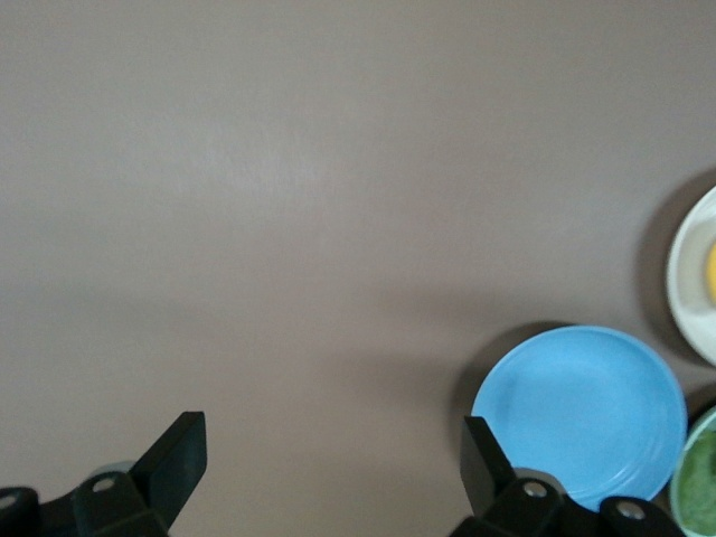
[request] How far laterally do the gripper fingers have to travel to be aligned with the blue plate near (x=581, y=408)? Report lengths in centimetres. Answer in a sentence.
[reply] The side offset from the fingertips to the blue plate near (x=581, y=408) works out to 22.3 cm to the right.
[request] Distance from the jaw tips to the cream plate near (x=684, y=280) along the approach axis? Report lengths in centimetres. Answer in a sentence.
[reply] In the pointing direction, the distance still to close between the jaws and the cream plate near (x=684, y=280) is 23.5 cm.
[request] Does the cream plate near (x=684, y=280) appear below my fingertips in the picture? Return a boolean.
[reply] False.
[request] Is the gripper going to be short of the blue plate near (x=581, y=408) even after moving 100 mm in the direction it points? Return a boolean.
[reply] true
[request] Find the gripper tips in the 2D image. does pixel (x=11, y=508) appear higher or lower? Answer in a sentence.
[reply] Pixel (x=11, y=508) is lower in the 2D image.
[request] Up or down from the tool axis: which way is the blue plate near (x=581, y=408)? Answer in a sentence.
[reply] For pointing at the blue plate near (x=581, y=408), the required vertical shift in the end effector's frame is down.
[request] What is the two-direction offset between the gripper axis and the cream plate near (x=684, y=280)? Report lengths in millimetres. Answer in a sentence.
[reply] The in-plane displacement from the gripper axis to the cream plate near (x=684, y=280) amounts to 306 mm to the right and 35 mm up.
